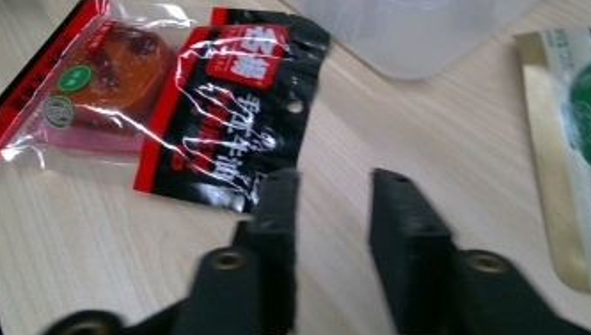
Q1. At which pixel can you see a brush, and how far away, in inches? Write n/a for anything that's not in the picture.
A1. n/a

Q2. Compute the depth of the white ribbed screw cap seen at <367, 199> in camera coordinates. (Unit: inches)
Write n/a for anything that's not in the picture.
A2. n/a

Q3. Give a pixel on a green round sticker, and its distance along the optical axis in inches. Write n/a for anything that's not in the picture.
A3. <71, 78>, 7.3 in

